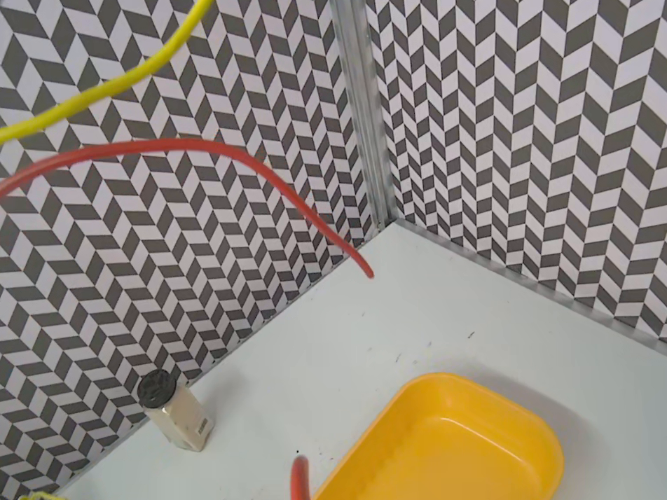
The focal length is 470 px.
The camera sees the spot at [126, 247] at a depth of 23 inches.
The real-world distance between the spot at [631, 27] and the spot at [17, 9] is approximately 21 inches.
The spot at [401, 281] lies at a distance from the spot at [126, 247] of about 16 inches.
